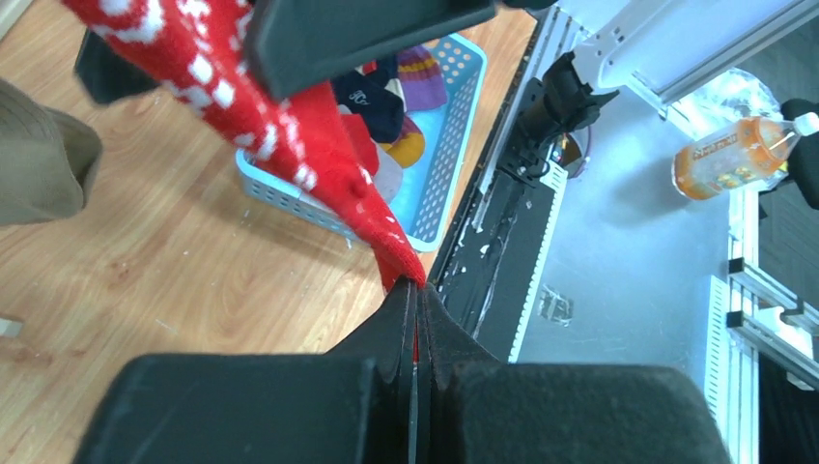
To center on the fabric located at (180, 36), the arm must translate left.
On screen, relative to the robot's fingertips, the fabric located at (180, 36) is higher.
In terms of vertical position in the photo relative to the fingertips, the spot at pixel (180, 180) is further up.
